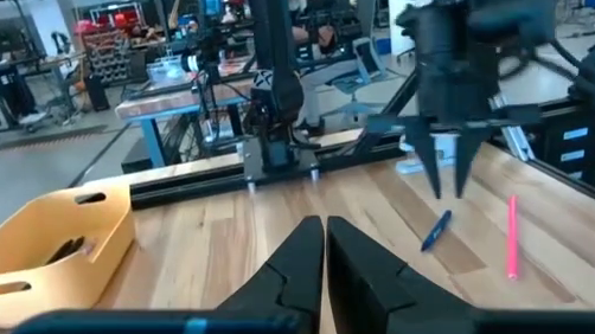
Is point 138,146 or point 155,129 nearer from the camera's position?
point 155,129

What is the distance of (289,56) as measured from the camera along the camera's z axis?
23.14 inches

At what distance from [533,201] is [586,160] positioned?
33.7cm

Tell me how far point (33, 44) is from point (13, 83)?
0.55 m

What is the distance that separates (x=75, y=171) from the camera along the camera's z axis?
3.34 m

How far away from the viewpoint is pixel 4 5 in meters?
4.32

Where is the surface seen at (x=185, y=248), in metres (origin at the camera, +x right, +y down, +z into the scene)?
(-0.150, 0.109, 0.512)

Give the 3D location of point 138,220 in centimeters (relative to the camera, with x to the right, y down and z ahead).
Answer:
(-25.4, 8.6, 60.7)

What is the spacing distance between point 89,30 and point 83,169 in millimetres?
2278

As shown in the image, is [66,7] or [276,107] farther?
[66,7]

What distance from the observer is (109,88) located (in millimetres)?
4910

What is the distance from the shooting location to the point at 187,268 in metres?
0.47

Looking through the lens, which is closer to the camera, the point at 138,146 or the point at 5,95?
the point at 138,146

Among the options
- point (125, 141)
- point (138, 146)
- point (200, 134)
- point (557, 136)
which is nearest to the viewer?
point (557, 136)

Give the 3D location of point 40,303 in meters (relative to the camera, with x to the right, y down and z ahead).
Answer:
(-0.268, 0.143, 0.393)

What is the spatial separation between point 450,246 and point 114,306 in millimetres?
383

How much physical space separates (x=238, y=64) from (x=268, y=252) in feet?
4.54

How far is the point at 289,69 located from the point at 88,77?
5.01 m

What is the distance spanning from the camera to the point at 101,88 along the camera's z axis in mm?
4852

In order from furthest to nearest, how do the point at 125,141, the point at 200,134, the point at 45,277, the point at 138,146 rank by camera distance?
the point at 125,141
the point at 200,134
the point at 138,146
the point at 45,277

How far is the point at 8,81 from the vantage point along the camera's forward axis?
458.0 cm

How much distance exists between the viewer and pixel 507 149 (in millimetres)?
634

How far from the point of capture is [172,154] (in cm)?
189.1
